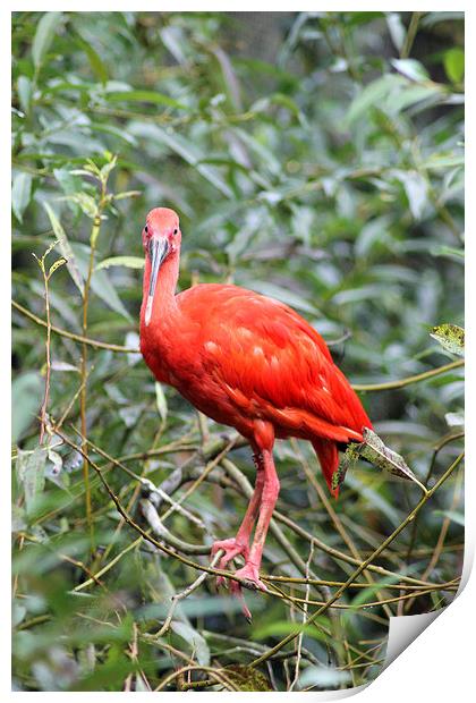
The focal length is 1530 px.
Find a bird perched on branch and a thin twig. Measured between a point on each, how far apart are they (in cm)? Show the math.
Bird perched on branch: pixel (243, 374), depth ≈ 158.9 cm
Thin twig: pixel (364, 564), depth ≈ 156.3 cm
Gap across the image ≈ 22.9 cm
Depth gap = 158.9 − 156.3 = 2.6 cm
Straight-line distance = √(gap across the image² + depth gap²) = √(22.9² + 2.6²) = 23.0 cm
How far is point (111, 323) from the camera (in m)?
2.080
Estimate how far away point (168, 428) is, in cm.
200.3
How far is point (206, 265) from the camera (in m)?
2.133
